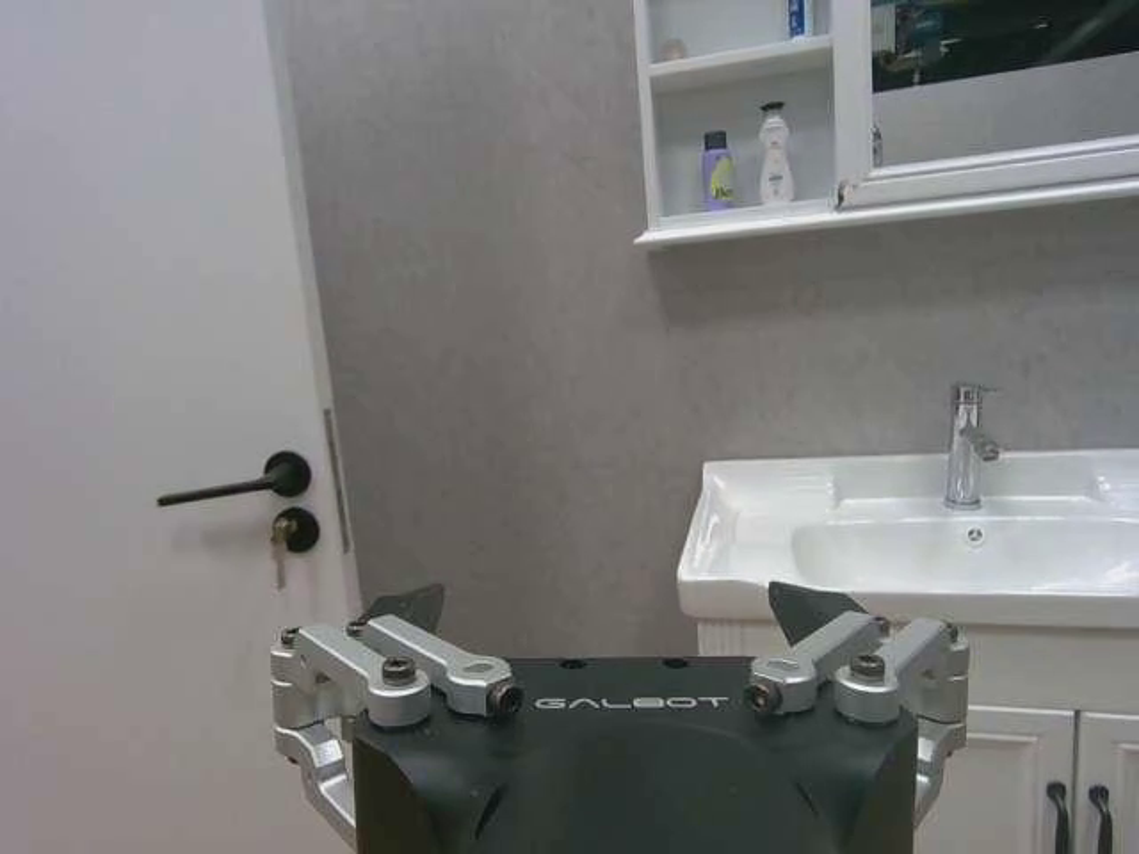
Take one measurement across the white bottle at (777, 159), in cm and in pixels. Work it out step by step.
Physical size ≈ 14.7 cm
Opposite edges: (777, 102), (777, 203)
Apparent size = 203 - 102 = 101 px
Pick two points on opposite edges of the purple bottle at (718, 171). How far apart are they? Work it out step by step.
Physical size ≈ 11.8 cm
Opposite edges: (718, 130), (718, 209)
Apparent size = 209 - 130 = 79 px
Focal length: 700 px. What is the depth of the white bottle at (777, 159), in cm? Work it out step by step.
Distance from the camera = focal length * physical size / apparent size = 700 * 14.7 / 101 = 101.9 cm
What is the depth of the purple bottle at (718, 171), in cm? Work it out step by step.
Distance from the camera = focal length * physical size / apparent size = 700 * 11.8 / 79 = 104.6 cm
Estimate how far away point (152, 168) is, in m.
0.71
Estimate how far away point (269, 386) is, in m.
0.75
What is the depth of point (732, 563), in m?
0.90
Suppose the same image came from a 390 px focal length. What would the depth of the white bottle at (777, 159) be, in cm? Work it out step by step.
Distance from the camera = focal length * physical size / apparent size = 390 * 14.7 / 101 = 56.8 cm
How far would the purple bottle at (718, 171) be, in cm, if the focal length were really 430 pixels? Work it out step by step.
Distance from the camera = focal length * physical size / apparent size = 430 * 11.8 / 79 = 64.2 cm
